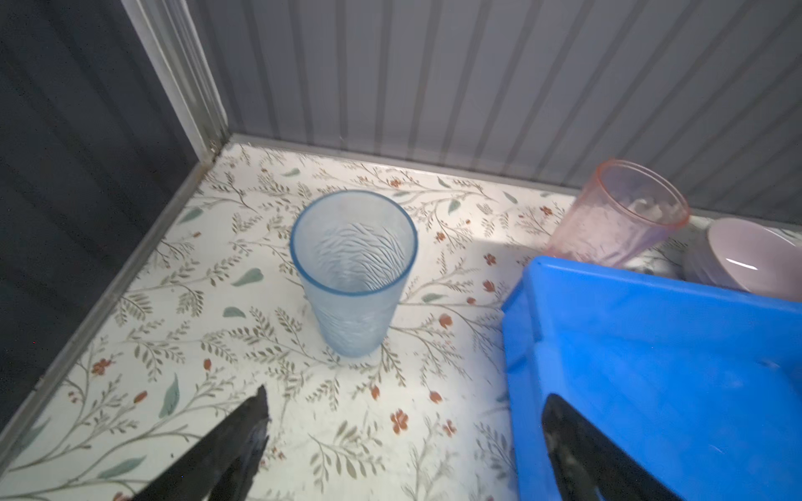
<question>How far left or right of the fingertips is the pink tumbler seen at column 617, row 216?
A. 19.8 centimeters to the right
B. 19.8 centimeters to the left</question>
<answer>A.</answer>
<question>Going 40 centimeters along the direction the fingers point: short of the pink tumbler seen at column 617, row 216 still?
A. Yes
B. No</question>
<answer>B.</answer>
